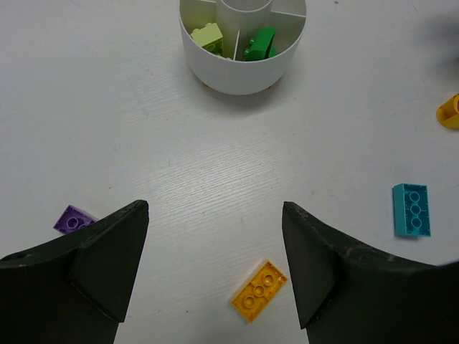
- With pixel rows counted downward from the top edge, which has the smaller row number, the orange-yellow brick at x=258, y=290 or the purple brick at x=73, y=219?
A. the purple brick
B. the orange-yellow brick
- A
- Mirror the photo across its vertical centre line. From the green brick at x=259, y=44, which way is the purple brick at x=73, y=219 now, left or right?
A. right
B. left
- A
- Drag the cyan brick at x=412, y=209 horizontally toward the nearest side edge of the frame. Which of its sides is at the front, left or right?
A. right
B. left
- A
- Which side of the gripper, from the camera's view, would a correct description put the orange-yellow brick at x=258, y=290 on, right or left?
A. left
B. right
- B
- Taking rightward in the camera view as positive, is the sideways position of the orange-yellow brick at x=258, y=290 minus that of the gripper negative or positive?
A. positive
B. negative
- A
